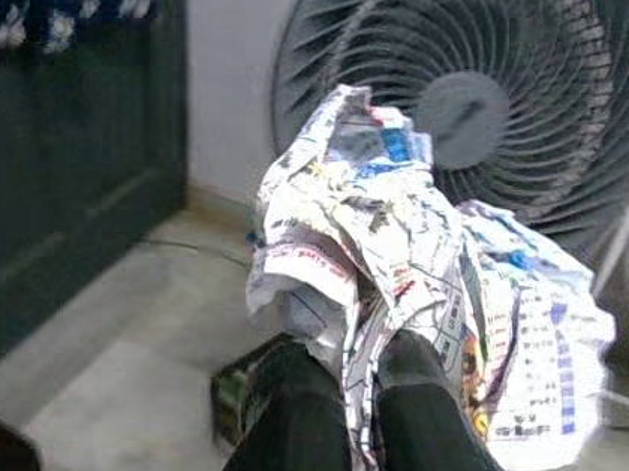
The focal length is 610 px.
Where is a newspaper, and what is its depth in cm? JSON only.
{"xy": [369, 254], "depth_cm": 9.4}
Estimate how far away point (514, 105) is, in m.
0.389
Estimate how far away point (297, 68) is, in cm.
40.2
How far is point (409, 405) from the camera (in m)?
0.073
